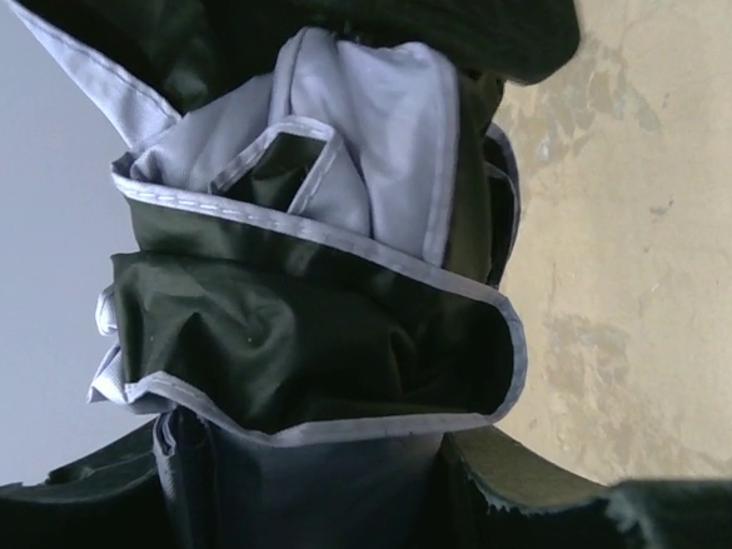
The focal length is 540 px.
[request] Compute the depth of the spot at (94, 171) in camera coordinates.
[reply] Estimated at 20.3 in.
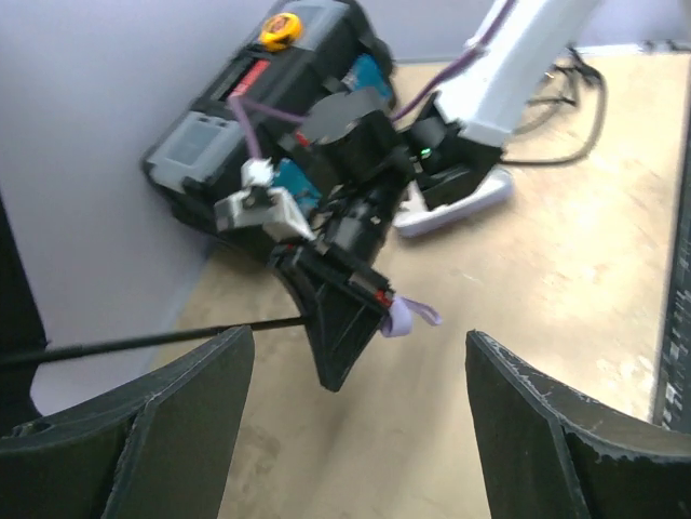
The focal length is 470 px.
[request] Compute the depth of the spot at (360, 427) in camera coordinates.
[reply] Estimated at 22.9 in.
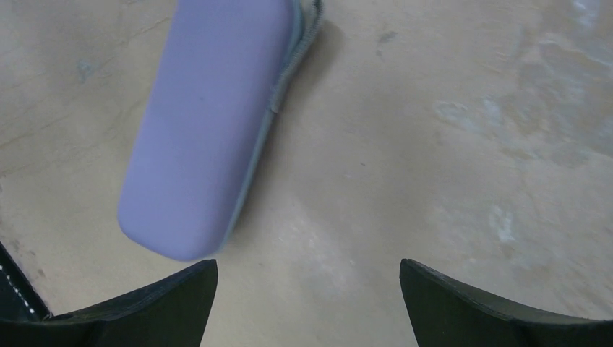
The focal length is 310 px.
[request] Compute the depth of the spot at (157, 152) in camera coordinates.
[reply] Estimated at 7.1 in.
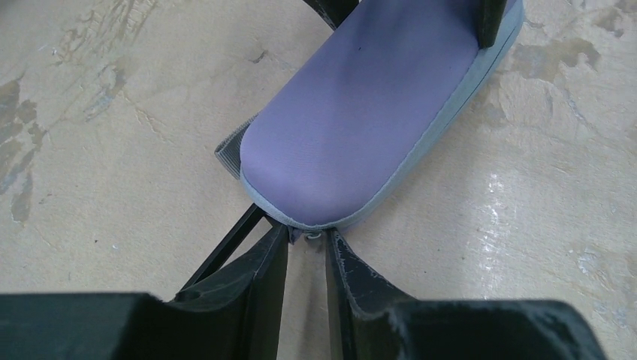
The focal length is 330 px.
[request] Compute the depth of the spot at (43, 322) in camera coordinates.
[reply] Estimated at 1.2 in.
